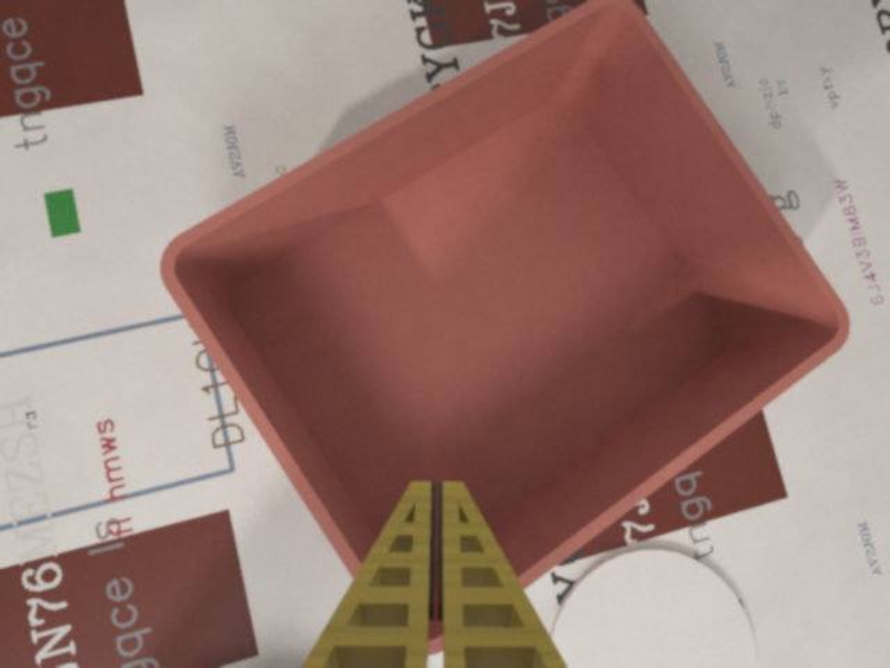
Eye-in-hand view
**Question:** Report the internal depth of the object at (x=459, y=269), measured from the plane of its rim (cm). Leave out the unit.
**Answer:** 7.1

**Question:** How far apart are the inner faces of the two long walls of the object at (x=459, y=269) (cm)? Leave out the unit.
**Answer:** 15.6

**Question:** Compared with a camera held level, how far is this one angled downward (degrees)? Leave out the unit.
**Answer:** 80

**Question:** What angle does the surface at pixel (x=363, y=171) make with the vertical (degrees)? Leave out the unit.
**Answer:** 0

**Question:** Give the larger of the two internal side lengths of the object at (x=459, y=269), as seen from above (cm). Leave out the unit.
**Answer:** 19.8

